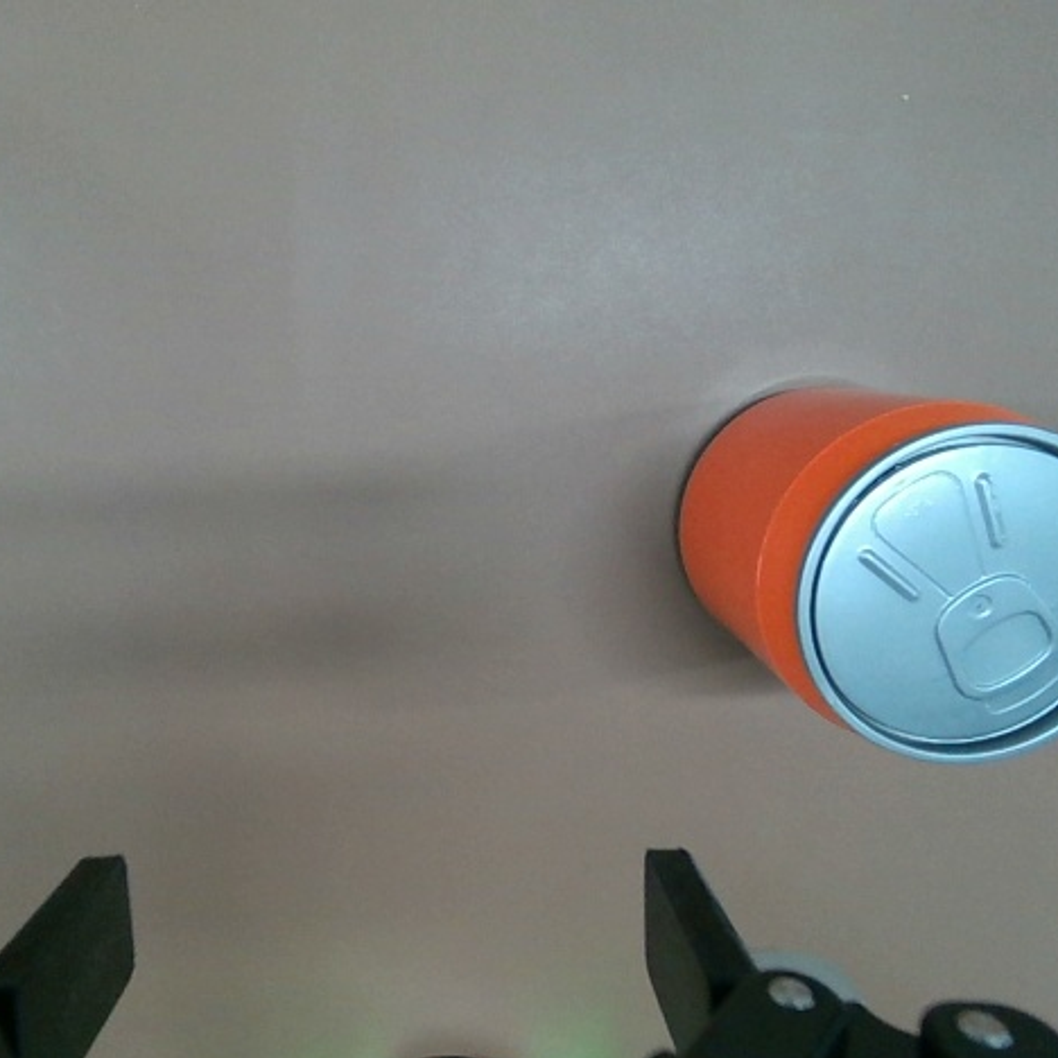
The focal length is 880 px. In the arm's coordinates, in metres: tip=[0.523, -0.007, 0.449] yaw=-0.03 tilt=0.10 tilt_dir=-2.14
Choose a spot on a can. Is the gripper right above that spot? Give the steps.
Can: at (930, 564)
Where the gripper would land: (457, 501)
Offset right in the picture: about 0.228 m
Offset up in the picture: about -0.001 m
Picture right, in the arm's axes = (cos(yaw), sin(yaw)) = (cos(-0.03), sin(-0.03)) = (1.000, -0.030)
Picture up, in the arm's axes = (-sin(yaw), cos(yaw)) = (0.030, 1.000)
Move = offset right * picture right + offset up * picture up = 0.228 * (1.000, -0.030) + (-0.001) * (0.030, 1.000) = (0.228, -0.008) m
Target = tip + move = (0.523, -0.007) + (0.228, -0.008) = (0.751, -0.015) m
Distance to move = sqrt(0.228^2 + (-0.008)^2) = 0.228 m
Lined up (within 0.02 m)? 0.228 >= 0.02, so no
